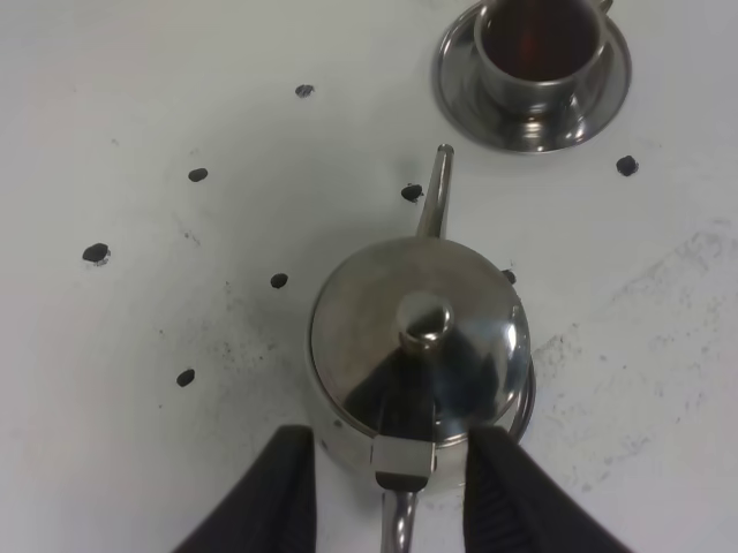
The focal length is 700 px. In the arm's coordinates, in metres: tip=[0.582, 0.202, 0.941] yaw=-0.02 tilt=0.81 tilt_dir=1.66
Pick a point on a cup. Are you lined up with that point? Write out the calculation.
Cup: pixel (539, 46)
Where the gripper would land if lowered vertically: (438, 525)
Offset right in the image ≈ 0.063 m
Offset up in the image ≈ 0.227 m
Image right, in the arm's axes = (cos(yaw), sin(yaw)) = (cos(-0.02), sin(-0.02)) = (1.000, -0.020)
Image up, in the arm's axes = (-sin(yaw), cos(yaw)) = (0.020, 1.000)
Move = offset right × image right + offset up × image up = 0.063 × (1.000, -0.020) + 0.227 × (0.020, 1.000) = (0.068, 0.226) m
Goal = tip + move = (0.582, 0.202) + (0.068, 0.226) = (0.650, 0.428) m
Distance to move = √(0.068² + 0.226²) = 0.236 m
Lined up (within 0.02 m)? 0.236 ≥ 0.02, so no
